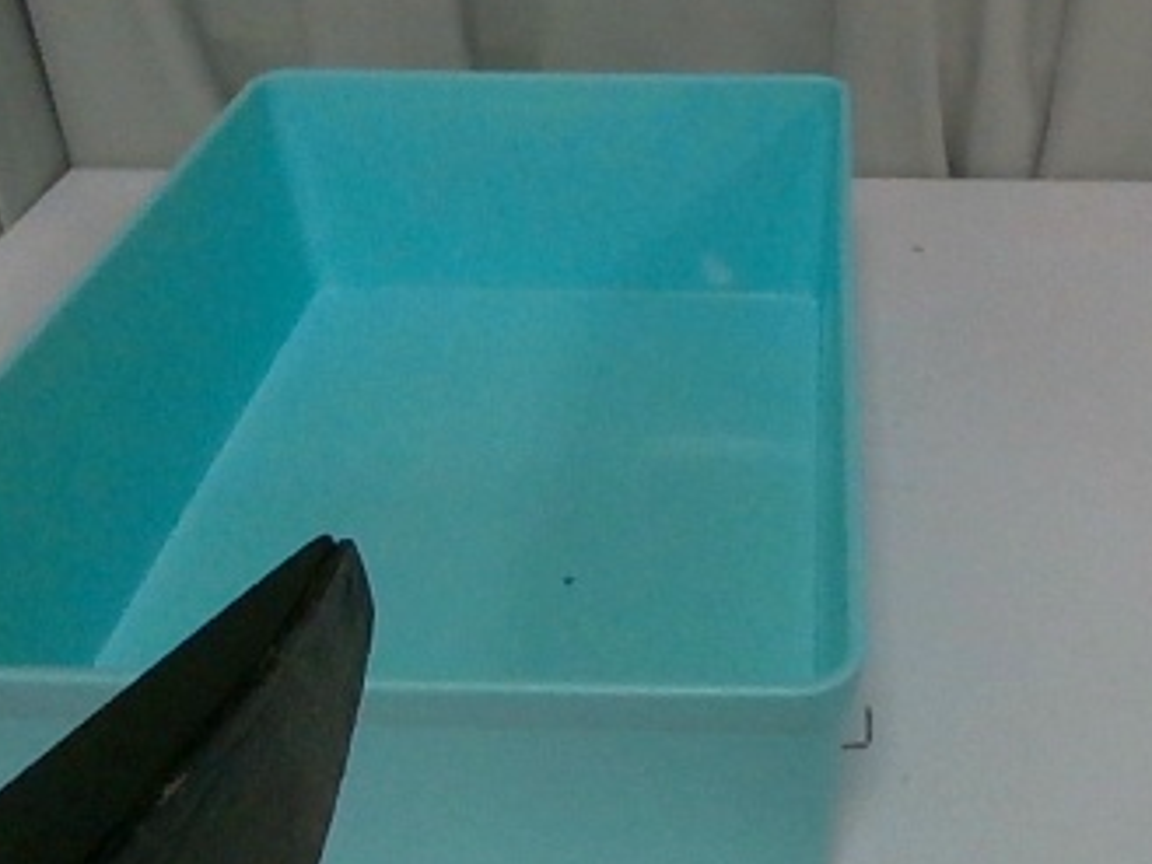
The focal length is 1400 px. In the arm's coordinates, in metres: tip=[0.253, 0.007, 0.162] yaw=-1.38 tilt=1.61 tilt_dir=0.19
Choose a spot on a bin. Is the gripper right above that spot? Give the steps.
Bin: at (540, 816)
Spot straight below the gripper: below the image
Error right in the image ≈ -0.060 m
Error up in the image ≈ 0.140 m
Image right, in the arm's axes = (cos(yaw), sin(yaw)) = (cos(-1.38), sin(-1.38)) = (0.190, -0.982)
Image up, in the arm's axes = (-sin(yaw), cos(yaw)) = (0.982, 0.190)
Move = error right × image right + error up × image up = -0.060 × (0.190, -0.982) + 0.140 × (0.982, 0.190) = (0.126, 0.086) m
New position = tip + move = (0.253, 0.007) + (0.126, 0.086) = (0.379, 0.093) m
Length of the move = √(0.126² + 0.086²) = 0.153 m
Lined up (within 0.02 m)? 0.153 ≥ 0.02, so no
